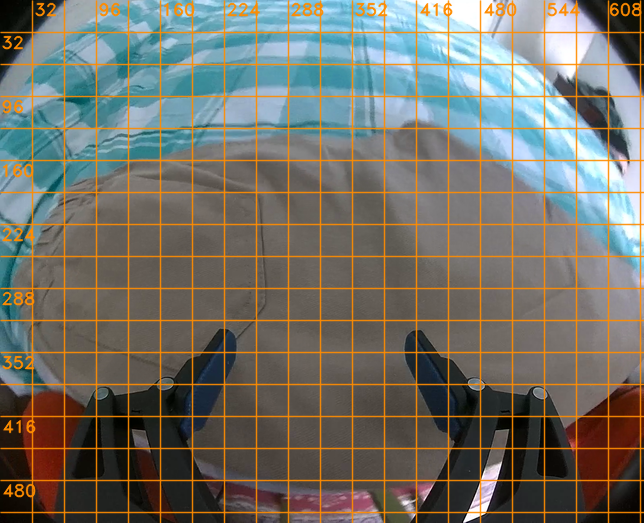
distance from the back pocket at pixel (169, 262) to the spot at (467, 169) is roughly 23.9 cm
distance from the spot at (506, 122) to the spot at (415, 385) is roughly 38.6 cm
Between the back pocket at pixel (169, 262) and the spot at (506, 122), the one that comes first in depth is the back pocket at pixel (169, 262).
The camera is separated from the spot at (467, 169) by 17.8 cm.
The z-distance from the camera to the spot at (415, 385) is 10.9 cm.
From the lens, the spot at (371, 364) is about 11.4 cm away.
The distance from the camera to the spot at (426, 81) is 26.2 cm.
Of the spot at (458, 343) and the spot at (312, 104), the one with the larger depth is the spot at (312, 104).
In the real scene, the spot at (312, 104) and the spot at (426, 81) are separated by 19.2 cm, point to point.
